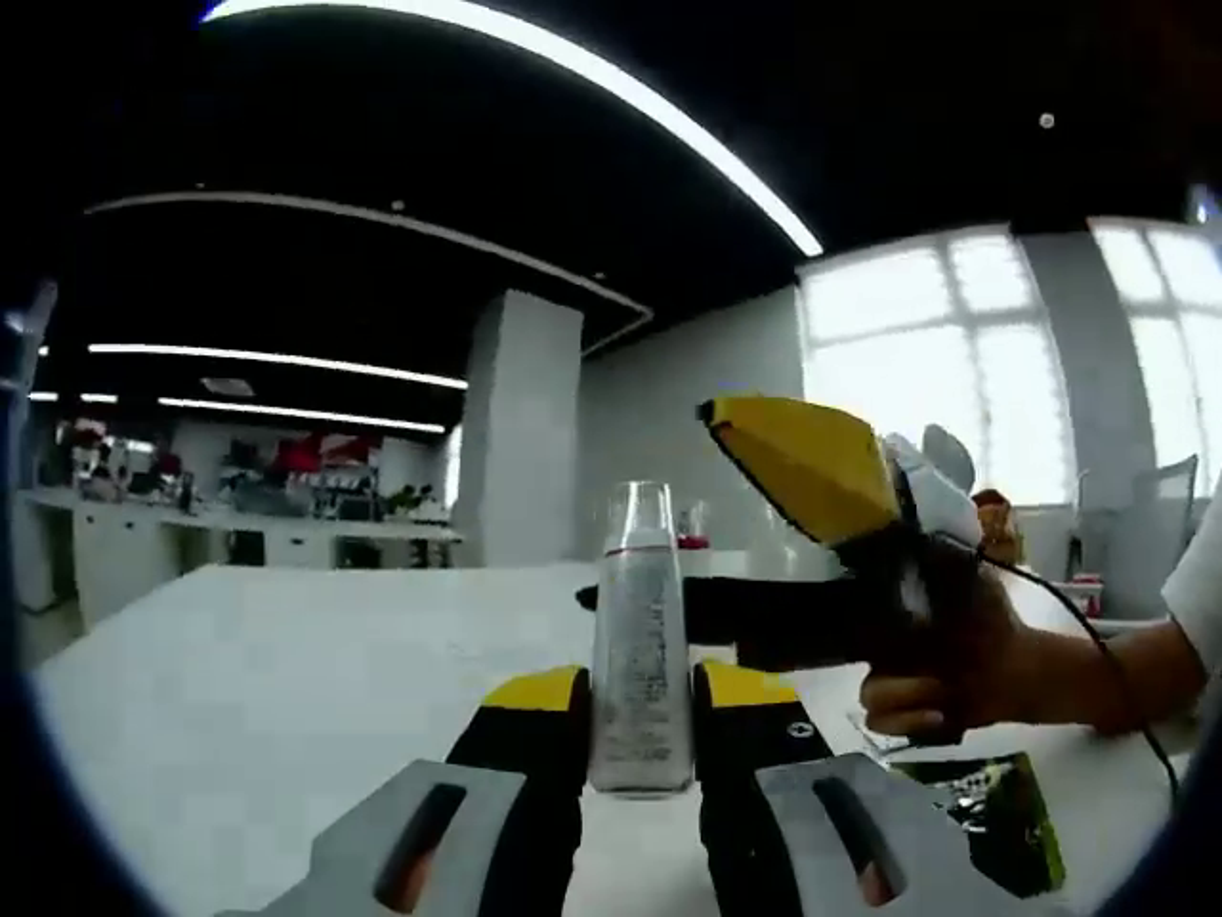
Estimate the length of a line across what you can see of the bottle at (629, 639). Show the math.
Real size: about 2.6 cm
Edge pixels: (596, 639), (684, 639)
Size in pixels = 684 - 596 = 88 px
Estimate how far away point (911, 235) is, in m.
1.785
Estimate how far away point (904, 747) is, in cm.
17.0
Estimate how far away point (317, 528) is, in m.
1.705
